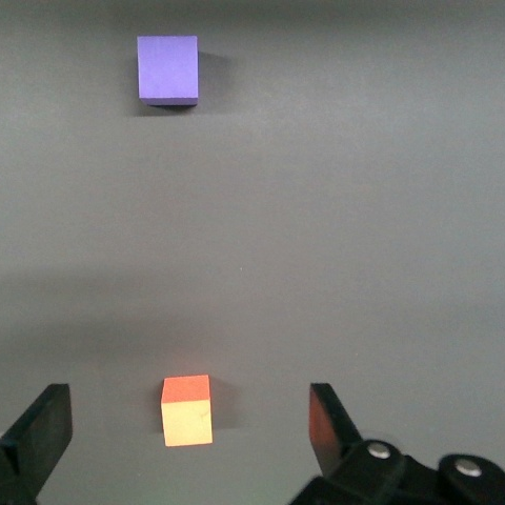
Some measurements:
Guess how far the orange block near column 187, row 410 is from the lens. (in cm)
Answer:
51.0 cm
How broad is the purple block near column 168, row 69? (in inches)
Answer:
2.4 in
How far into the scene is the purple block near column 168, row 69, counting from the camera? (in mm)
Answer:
420 mm
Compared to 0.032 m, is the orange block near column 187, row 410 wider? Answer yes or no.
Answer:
yes
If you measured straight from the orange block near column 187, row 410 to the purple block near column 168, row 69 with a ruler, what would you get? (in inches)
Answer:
15.7 in
